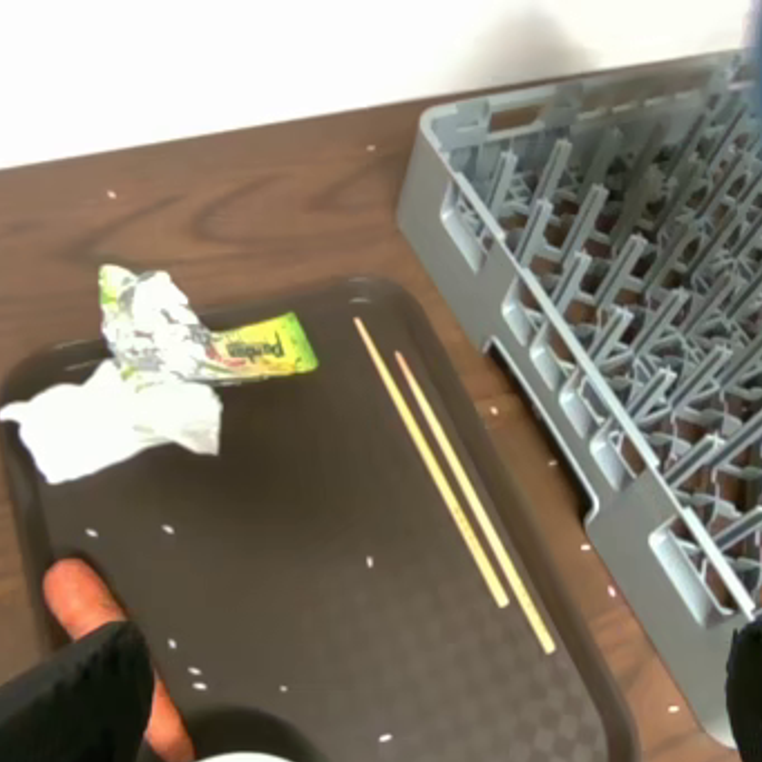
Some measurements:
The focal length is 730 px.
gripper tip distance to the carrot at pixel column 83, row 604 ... 14.5in
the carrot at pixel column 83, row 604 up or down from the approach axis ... down
